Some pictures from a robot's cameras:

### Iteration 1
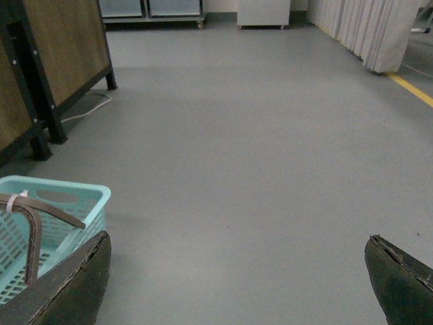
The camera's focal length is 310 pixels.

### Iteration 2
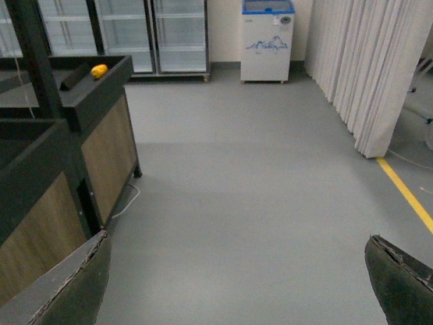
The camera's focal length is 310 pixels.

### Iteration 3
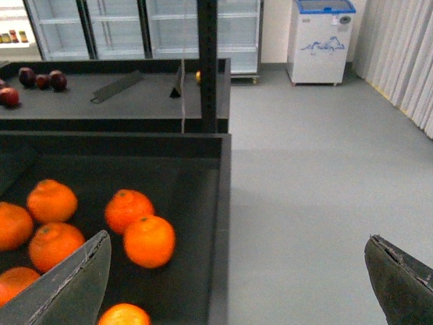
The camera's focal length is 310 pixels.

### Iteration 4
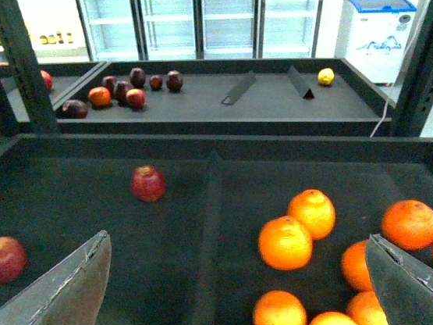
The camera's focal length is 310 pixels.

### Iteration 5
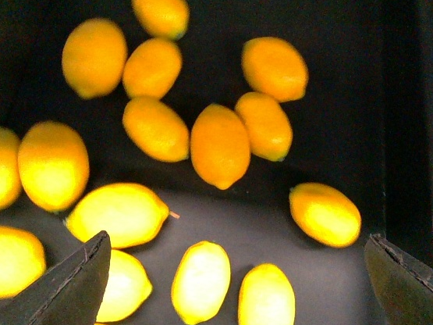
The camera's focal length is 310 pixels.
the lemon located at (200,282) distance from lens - 0.269 m.
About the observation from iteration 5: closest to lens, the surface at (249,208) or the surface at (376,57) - The surface at (249,208).
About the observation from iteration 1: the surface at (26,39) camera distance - 1.024 m.
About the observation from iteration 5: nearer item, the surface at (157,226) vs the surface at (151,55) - The surface at (157,226).
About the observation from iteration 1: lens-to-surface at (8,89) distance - 0.963 m.
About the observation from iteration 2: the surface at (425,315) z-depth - 0.075 m.
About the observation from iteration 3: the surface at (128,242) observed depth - 0.543 m.
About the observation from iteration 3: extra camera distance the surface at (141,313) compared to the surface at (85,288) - 0.366 m.
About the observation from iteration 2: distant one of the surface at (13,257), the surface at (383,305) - The surface at (13,257).
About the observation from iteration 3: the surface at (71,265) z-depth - 0.078 m.
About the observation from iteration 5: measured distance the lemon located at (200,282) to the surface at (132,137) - 0.164 m.
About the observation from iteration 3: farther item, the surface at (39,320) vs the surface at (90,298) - The surface at (90,298).
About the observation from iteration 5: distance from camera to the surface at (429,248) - 0.297 m.
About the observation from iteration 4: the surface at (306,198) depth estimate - 0.603 m.
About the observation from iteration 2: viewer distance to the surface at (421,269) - 0.080 m.
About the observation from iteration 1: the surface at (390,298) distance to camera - 0.086 m.
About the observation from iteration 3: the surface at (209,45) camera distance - 0.780 m.
